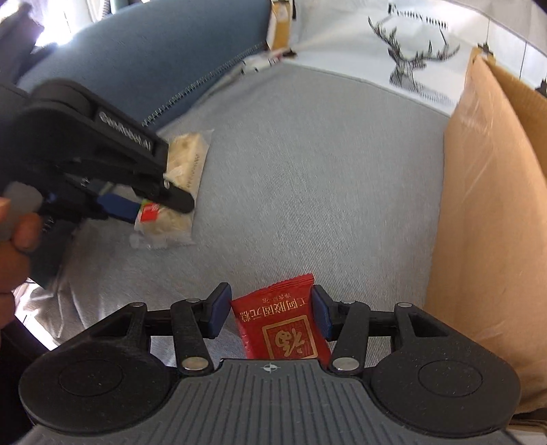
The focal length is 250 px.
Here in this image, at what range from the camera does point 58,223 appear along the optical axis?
0.18 m

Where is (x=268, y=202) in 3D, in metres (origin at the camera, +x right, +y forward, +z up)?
(-0.002, 0.221, 0.024)

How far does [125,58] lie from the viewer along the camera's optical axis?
18.4 cm

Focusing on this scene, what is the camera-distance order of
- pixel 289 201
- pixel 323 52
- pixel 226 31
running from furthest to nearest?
1. pixel 323 52
2. pixel 226 31
3. pixel 289 201

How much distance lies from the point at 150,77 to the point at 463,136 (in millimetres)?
331

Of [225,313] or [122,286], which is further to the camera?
[122,286]

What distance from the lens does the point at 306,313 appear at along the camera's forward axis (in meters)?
0.12

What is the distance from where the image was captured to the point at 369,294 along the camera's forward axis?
173mm

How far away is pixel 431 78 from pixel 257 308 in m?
0.49

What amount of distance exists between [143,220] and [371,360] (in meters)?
0.19

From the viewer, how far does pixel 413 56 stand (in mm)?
344

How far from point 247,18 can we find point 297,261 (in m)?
0.39

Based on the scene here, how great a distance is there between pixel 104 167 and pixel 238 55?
0.33 meters

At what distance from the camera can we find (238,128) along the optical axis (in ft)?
0.92

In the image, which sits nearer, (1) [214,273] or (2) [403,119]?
(1) [214,273]

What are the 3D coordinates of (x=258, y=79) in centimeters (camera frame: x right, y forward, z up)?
(-1.9, 35.4, 23.7)

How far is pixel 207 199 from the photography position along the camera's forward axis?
8.86 inches

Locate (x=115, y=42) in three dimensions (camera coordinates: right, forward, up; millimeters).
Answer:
(-156, 168, 187)

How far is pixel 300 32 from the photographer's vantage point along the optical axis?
0.42 metres

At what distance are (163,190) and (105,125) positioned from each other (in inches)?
2.99

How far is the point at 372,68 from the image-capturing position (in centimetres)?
37.1

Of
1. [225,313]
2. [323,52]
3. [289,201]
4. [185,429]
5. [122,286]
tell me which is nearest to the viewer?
[185,429]

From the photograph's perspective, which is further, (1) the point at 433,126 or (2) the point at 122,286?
(1) the point at 433,126
